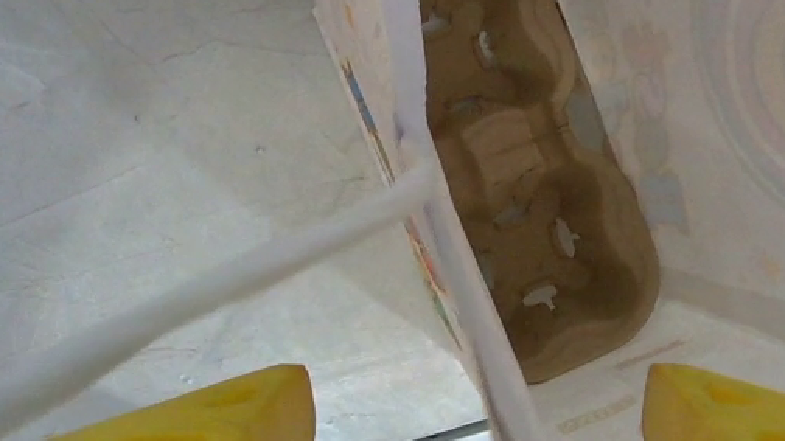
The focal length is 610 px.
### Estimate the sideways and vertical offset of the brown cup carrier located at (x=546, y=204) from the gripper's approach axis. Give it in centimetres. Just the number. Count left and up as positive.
-3.8, -8.7

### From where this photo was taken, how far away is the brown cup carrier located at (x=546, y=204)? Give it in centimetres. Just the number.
32.2

